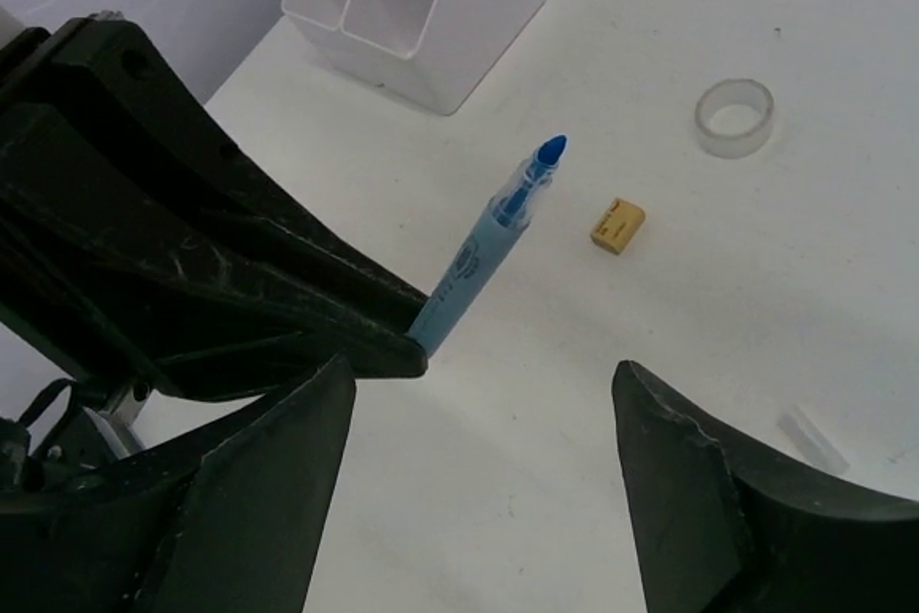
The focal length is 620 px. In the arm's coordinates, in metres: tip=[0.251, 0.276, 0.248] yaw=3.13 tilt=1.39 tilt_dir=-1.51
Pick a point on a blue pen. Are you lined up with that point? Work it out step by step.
Blue pen: pixel (502, 224)
Where the gripper would land if it went straight down: (651, 523)
Offset right in the picture ≈ 0.013 m (measured in the arm's xy plane; from this camera angle, the point appears left of the landing spot)
Offset up in the picture ≈ 0.029 m
Picture right, in the arm's axes = (cos(yaw), sin(yaw)) = (cos(3.13), sin(3.13)) = (-1.000, 0.012)
Picture up, in the arm's axes = (-sin(yaw), cos(yaw)) = (-0.012, -1.000)
Move = offset right × picture right + offset up × picture up = 0.013 × (-1.000, 0.012) + 0.029 × (-0.012, -1.000) = (-0.013, -0.029) m
Goal = tip + move = (0.251, 0.276) + (-0.013, -0.029) = (0.238, 0.247) m
Length of the move = √((-0.013)² + (-0.029)²) = 0.032 m
Lined up (within 0.02 m)? 0.032 ≥ 0.02, so no
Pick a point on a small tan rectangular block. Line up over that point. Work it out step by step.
Small tan rectangular block: pixel (622, 221)
Where the gripper would land if it went straight down: (651, 523)
Offset right in the picture ≈ 0.004 m
Offset up in the picture ≈ 0.185 m
Picture right, in the arm's axes = (cos(yaw), sin(yaw)) = (cos(3.13), sin(3.13)) = (-1.000, 0.012)
Picture up, in the arm's axes = (-sin(yaw), cos(yaw)) = (-0.012, -1.000)
Move = offset right × picture right + offset up × picture up = 0.004 × (-1.000, 0.012) + 0.185 × (-0.012, -1.000) = (-0.006, -0.185) m
Goal = tip + move = (0.251, 0.276) + (-0.006, -0.185) = (0.245, 0.091) m
Length of the move = √((-0.006)² + (-0.185)²) = 0.185 m
Already lined up (within 0.02 m)? 0.185 ≥ 0.02, so no
